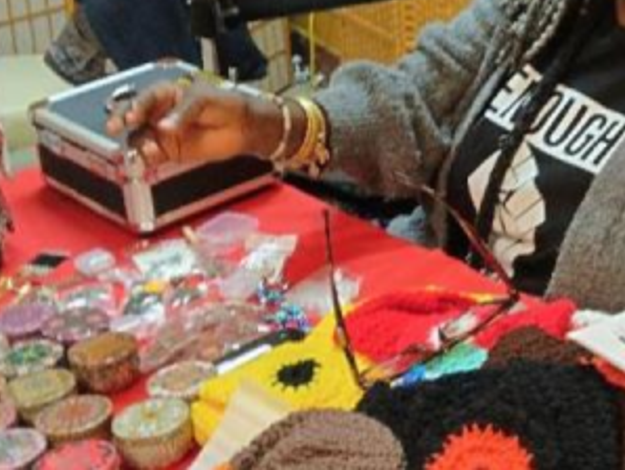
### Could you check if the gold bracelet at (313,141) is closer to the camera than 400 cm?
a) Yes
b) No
a

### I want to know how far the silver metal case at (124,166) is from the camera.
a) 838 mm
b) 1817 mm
b

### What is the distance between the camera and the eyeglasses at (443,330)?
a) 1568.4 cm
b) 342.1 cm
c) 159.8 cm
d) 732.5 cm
c

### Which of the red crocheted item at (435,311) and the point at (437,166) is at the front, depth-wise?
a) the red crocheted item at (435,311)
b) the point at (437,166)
a

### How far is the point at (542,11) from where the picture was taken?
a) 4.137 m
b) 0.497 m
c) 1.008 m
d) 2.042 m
d

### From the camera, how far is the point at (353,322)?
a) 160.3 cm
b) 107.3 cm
a

